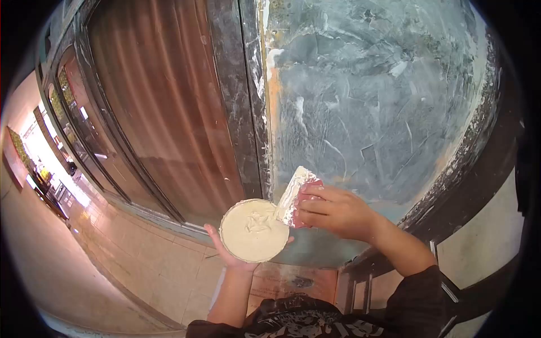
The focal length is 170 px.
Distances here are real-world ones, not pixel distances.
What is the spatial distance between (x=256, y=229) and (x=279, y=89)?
304 mm

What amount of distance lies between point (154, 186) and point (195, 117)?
0.475m

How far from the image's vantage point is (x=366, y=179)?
0.458 m

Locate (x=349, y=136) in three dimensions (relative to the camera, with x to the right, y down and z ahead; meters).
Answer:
(0.204, -0.084, 0.371)

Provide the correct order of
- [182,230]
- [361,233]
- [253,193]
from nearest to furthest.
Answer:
[361,233], [253,193], [182,230]

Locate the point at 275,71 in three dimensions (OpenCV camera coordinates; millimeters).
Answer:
(23, -200, 303)

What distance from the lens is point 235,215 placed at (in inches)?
15.42

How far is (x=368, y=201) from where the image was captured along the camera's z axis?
514 millimetres

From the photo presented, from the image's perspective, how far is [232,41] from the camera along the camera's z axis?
27.4cm

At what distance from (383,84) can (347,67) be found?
0.278ft

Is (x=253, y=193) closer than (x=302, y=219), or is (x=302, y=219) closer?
(x=302, y=219)

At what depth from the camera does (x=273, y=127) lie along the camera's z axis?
408 mm

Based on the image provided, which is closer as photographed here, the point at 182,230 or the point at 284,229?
the point at 284,229

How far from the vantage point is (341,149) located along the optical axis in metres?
0.405

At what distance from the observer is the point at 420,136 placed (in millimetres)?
298

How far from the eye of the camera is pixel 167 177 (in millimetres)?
1105

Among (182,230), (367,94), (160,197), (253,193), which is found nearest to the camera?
(367,94)

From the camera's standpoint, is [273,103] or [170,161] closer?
[273,103]

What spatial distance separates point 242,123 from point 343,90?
0.848ft

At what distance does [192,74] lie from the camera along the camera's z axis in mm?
591

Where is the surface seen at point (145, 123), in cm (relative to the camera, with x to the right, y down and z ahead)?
(-68.2, -28.1, 80.0)

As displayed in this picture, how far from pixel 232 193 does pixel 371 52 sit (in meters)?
1.086

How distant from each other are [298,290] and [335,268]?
358 mm
